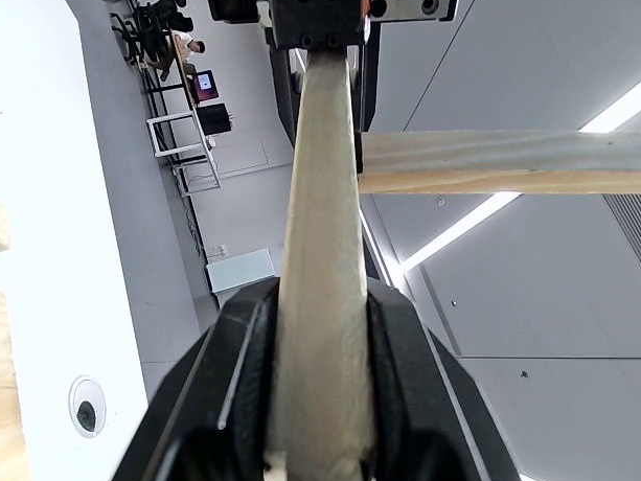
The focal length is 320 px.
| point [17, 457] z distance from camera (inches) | 7 |
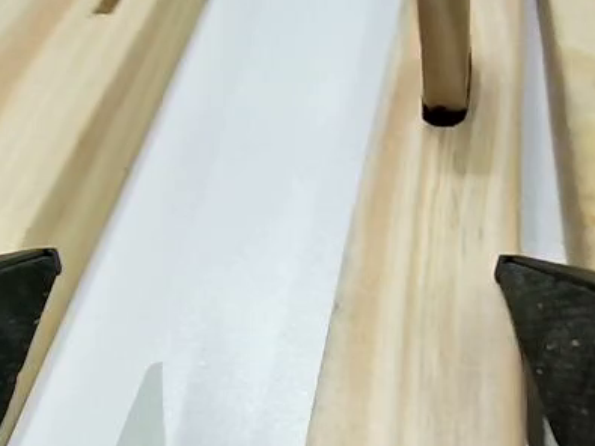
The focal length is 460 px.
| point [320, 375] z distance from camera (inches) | 4 |
